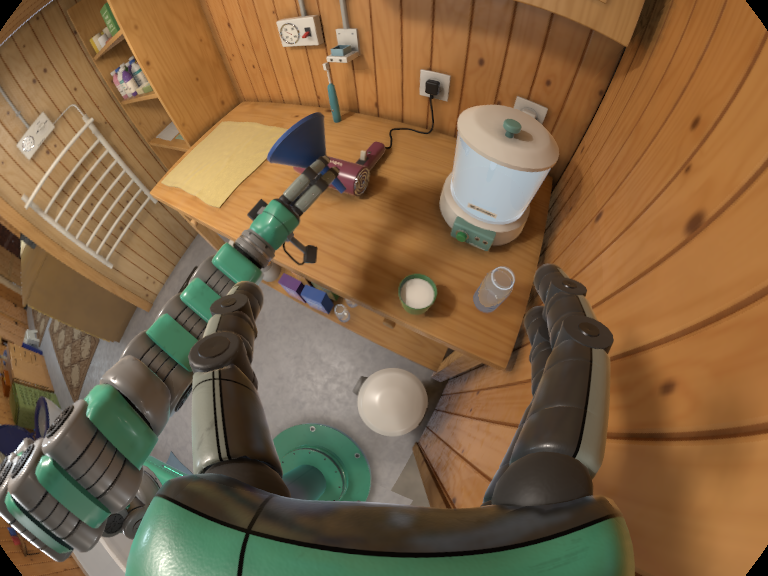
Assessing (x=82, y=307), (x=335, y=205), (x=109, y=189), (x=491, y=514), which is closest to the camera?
(x=491, y=514)

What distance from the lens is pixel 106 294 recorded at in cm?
122.0

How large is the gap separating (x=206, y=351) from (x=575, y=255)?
1.678 ft

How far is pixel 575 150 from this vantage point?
55.6cm

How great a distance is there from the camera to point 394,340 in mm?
1173

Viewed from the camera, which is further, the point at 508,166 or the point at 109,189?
the point at 109,189

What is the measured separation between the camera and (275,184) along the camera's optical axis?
2.257 feet

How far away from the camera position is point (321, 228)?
2.026ft

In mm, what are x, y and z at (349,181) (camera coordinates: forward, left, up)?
(591, 77, 239)

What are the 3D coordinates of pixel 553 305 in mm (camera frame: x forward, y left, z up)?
(88, -61, -6)

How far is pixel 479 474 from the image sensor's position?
0.369m

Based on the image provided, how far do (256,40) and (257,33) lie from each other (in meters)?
0.033

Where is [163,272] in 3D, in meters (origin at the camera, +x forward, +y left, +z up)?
(1.542, 1.564, 0.110)

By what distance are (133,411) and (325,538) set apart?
29.6cm

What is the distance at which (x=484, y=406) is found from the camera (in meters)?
0.550

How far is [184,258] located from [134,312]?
613 mm

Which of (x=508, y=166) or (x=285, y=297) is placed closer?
(x=508, y=166)

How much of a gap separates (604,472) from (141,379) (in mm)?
431

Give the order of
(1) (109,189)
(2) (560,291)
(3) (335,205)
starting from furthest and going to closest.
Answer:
(1) (109,189) → (3) (335,205) → (2) (560,291)

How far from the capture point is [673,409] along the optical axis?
0.328 feet

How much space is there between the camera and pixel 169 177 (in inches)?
30.05

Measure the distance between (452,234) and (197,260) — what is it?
1.794 meters

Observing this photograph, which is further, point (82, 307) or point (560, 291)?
point (82, 307)
